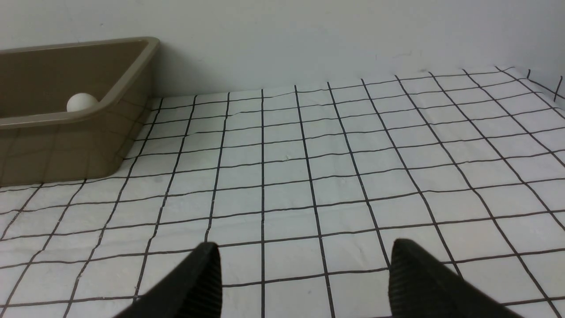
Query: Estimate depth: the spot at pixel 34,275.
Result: Approximately 0.322 metres.
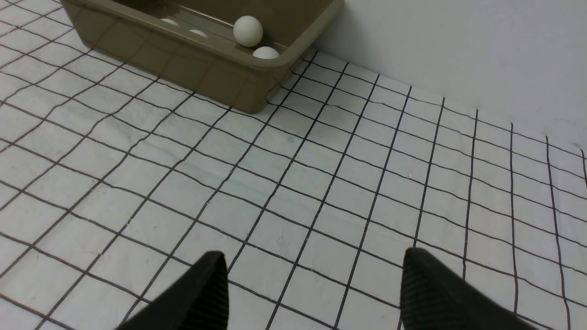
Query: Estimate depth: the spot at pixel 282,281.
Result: Approximately 0.343 metres.
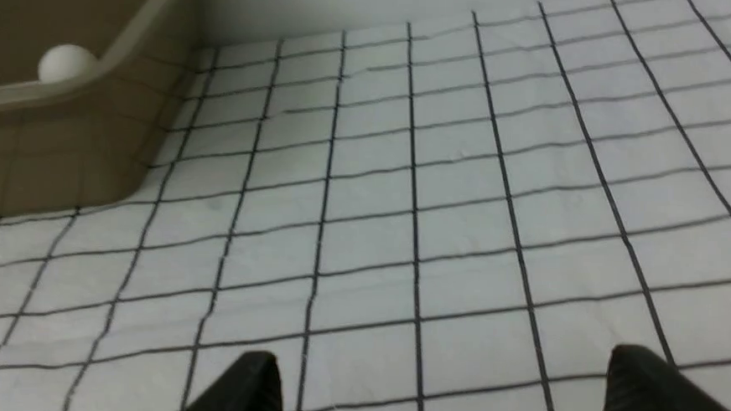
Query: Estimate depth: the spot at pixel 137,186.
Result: Approximately 0.444 metres.
